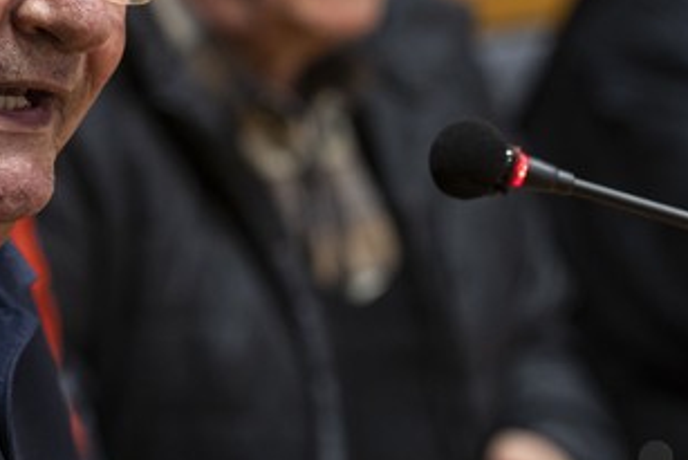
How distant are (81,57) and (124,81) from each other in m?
1.15

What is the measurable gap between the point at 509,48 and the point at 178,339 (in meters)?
0.95

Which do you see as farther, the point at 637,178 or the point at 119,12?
the point at 637,178

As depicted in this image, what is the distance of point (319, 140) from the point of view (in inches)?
100

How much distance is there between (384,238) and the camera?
8.37 feet

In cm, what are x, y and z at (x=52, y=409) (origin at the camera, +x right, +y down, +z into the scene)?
(-18, 11, 143)

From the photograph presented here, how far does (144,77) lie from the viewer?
243cm

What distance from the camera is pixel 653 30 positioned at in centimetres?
296

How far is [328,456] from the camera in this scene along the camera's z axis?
2438 millimetres

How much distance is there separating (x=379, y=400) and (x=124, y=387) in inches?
11.5

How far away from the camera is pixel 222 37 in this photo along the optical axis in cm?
252

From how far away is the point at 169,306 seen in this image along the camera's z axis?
7.78 feet

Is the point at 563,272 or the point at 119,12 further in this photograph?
the point at 563,272

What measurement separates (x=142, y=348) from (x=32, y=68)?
113 cm

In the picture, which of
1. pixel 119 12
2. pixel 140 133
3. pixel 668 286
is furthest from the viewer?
pixel 668 286

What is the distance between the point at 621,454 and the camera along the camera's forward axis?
271cm

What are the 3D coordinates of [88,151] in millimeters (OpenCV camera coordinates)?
(-260, -80, 2379)

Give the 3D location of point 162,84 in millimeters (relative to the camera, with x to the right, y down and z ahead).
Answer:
(-187, -150, 2415)

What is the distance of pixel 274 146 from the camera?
251 cm

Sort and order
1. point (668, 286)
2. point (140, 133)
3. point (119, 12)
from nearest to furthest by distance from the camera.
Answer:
point (119, 12)
point (140, 133)
point (668, 286)

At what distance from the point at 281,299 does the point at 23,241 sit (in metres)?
0.56

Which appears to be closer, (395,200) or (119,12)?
(119,12)

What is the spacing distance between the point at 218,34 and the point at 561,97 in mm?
647
